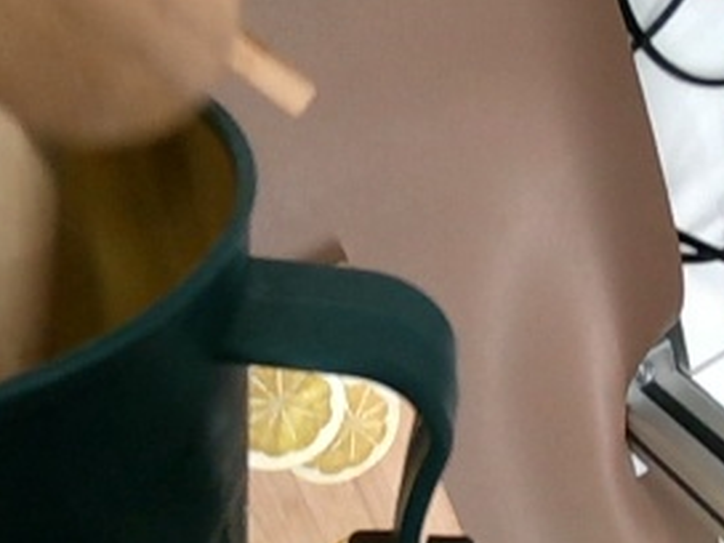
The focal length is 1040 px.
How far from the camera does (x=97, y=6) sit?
9.0 cm

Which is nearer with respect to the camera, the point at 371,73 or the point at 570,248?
the point at 371,73

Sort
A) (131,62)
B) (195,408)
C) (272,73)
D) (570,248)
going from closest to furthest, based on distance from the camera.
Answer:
(131,62), (195,408), (272,73), (570,248)

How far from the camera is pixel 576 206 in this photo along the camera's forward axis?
48.1 centimetres

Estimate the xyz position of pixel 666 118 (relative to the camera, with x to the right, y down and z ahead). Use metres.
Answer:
(0.152, -0.077, 0.501)

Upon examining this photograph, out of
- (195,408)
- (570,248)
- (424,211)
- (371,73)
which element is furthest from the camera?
(570,248)

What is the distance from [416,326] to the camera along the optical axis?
0.409 ft

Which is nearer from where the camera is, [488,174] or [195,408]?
[195,408]

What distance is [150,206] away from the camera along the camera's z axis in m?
0.159

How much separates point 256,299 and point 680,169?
1.428 feet

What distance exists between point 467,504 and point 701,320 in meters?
0.170

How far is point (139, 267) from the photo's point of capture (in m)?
0.165

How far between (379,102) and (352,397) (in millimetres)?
130

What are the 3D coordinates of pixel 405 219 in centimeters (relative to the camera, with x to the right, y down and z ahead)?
(2.0, -2.3, 45.5)

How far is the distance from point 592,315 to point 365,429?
129mm

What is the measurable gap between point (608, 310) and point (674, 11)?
0.150 metres

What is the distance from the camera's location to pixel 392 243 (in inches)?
18.00

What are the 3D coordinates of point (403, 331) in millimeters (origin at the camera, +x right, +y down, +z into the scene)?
(5, 7, 123)

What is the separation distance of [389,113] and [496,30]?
5.8 cm

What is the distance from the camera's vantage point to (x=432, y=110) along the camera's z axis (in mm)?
438

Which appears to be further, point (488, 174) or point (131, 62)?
point (488, 174)

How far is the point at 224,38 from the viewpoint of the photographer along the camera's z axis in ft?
0.309

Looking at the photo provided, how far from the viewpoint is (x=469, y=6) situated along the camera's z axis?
16.70 inches
